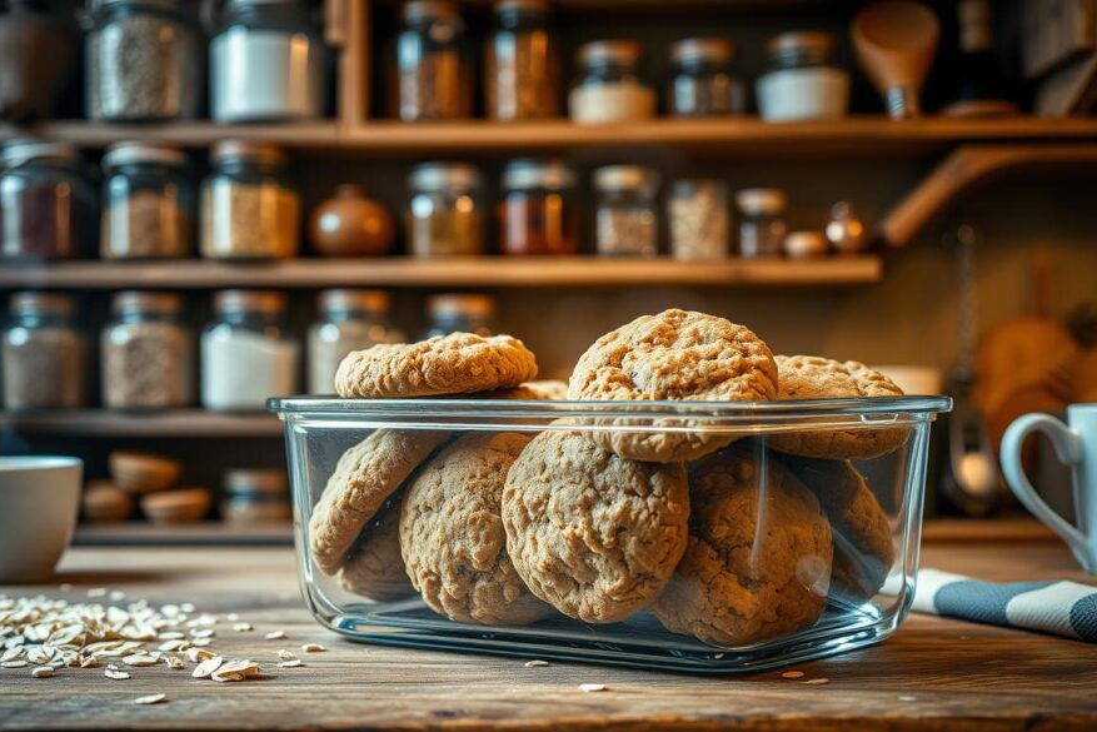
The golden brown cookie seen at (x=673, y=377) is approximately 7.2 cm in width.
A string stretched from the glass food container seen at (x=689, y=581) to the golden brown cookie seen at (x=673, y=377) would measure 7.1 cm.
